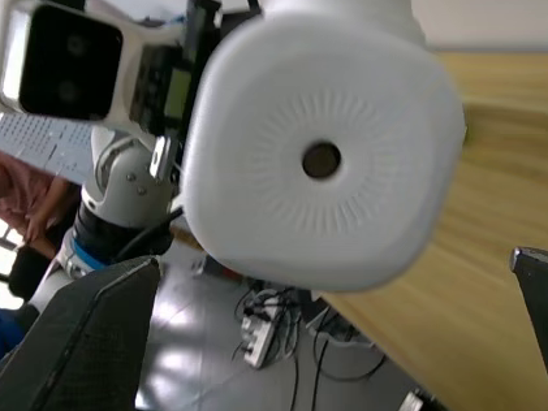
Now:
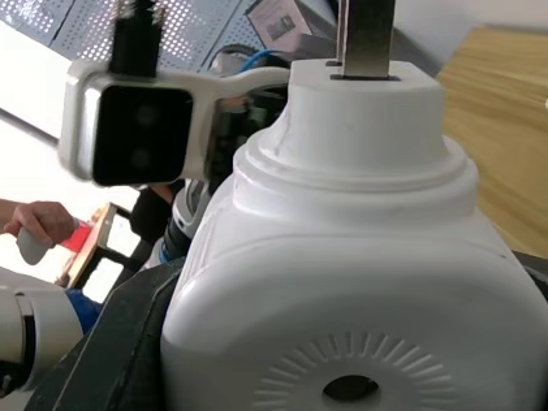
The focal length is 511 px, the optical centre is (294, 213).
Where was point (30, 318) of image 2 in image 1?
out of view
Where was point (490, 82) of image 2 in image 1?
hidden
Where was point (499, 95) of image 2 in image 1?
hidden
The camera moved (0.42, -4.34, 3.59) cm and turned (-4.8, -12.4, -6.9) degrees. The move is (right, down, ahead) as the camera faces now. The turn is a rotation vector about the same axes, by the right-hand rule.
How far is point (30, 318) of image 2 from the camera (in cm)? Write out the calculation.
Match in image 1: out of view, so can't triangulate
Estimated depth ~ 33.5 cm
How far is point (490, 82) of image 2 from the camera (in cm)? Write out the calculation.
Match in image 1: hidden, so can't triangulate
Estimated depth ~ 65.1 cm
